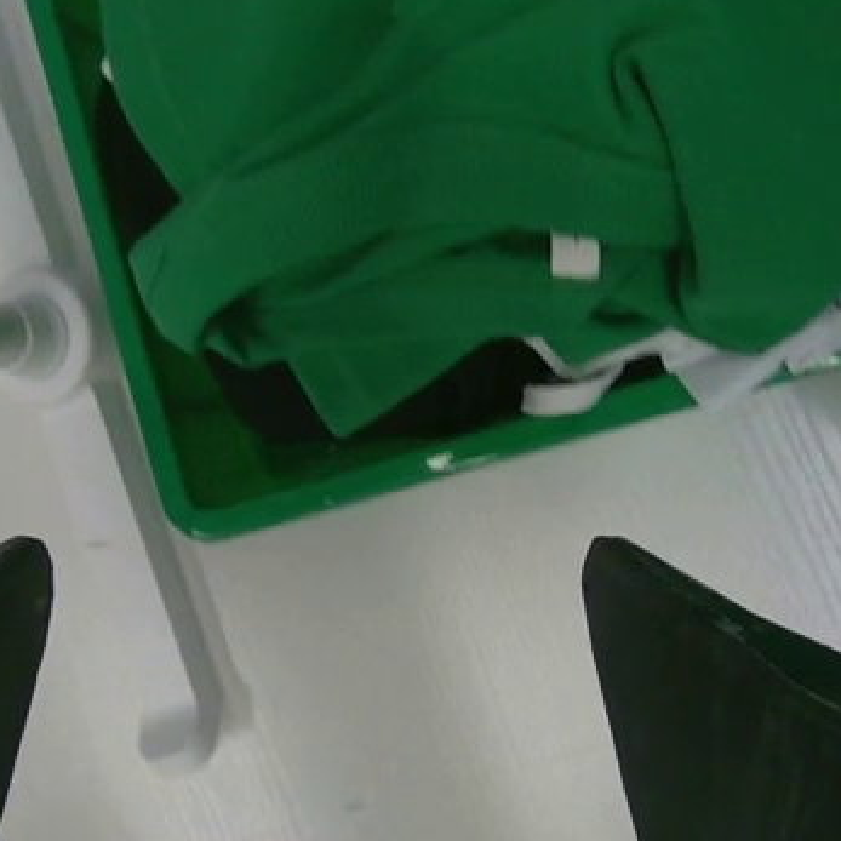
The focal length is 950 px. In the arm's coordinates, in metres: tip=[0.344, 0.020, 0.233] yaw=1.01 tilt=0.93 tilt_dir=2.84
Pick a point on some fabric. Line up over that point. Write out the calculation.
Fabric: pixel (405, 56)
Spot straight below the gripper: (510, 482)
Gap right in the picture ≈ -0.005 m
Gap up in the picture ≈ 0.107 m
Picture right, in the arm's axes = (cos(yaw), sin(yaw)) = (cos(1.01), sin(1.01)) = (0.532, 0.847)
Picture up, in the arm's axes = (-sin(yaw), cos(yaw)) = (-0.847, 0.532)
Move = gap right · picture right + gap up · picture up = -0.005 · (0.532, 0.847) + 0.107 · (-0.847, 0.532) = (-0.093, 0.053) m
Goal = tip + move = (0.344, 0.020) + (-0.093, 0.053) = (0.251, 0.073) m
Length of the move = √((-0.093)² + 0.053²) = 0.107 m
Lined up to begin with (within 0.02 m)? 0.107 ≥ 0.02, so no
